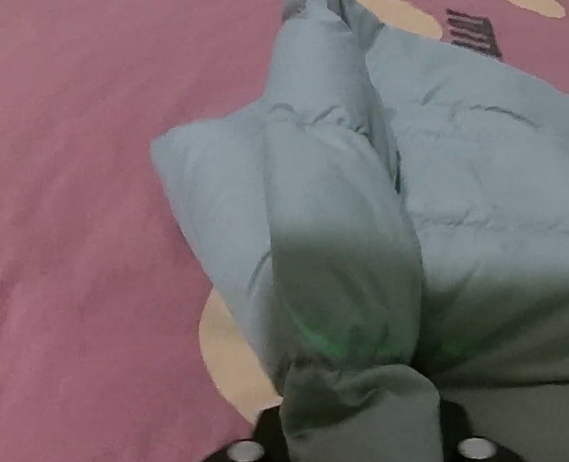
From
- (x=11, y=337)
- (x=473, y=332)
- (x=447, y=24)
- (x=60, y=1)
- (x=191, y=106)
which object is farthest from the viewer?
(x=60, y=1)

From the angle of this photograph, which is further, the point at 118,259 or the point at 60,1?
the point at 60,1

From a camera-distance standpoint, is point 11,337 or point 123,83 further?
point 123,83

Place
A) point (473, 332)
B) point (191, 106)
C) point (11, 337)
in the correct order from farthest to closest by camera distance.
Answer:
point (191, 106) > point (11, 337) > point (473, 332)

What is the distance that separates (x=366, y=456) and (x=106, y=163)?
0.536 feet

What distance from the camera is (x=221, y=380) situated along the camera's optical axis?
0.119 m

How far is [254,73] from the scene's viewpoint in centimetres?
22.0

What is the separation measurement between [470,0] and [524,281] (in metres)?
0.321

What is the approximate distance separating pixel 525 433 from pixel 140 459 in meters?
0.110

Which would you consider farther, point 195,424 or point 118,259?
point 118,259

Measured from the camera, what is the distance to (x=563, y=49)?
0.895 ft

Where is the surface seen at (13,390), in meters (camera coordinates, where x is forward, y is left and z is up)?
(0.114, 0.096, -0.050)

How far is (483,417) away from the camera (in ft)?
0.324

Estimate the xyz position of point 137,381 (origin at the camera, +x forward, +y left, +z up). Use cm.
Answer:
(11.8, 4.7, -4.5)

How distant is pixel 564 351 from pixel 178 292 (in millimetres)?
124

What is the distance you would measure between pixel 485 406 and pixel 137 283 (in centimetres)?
11.9

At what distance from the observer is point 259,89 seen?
211 mm

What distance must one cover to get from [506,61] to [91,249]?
0.278 meters

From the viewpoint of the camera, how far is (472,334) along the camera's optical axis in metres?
0.104

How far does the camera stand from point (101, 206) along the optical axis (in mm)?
164

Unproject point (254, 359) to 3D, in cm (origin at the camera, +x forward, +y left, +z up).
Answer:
(12.3, 1.0, -3.8)

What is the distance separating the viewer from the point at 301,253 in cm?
9.6

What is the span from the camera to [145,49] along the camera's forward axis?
244 mm
